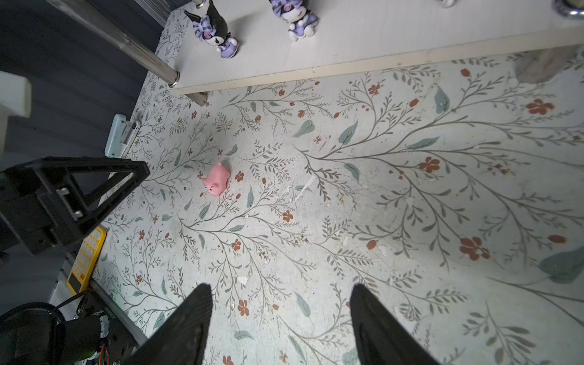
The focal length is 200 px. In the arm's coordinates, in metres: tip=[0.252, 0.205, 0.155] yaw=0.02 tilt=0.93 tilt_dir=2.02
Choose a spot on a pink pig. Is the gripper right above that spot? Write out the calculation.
Pink pig: at (216, 183)
Spot straight below the gripper: (346, 274)
Gap right in the image ≈ -0.177 m
Gap up in the image ≈ 0.116 m
Image right, in the arm's axes = (cos(yaw), sin(yaw)) = (cos(0.02), sin(0.02)) = (1.000, 0.020)
Image up, in the arm's axes = (-sin(yaw), cos(yaw)) = (-0.020, 1.000)
Move = gap right · image right + gap up · image up = -0.177 · (1.000, 0.020) + 0.116 · (-0.020, 1.000) = (-0.179, 0.112) m
Goal = tip + move = (0.252, 0.205) + (-0.179, 0.112) = (0.073, 0.317) m
Length of the move = √((-0.179)² + 0.112²) = 0.211 m
Lined up (within 0.02 m)? 0.211 ≥ 0.02, so no
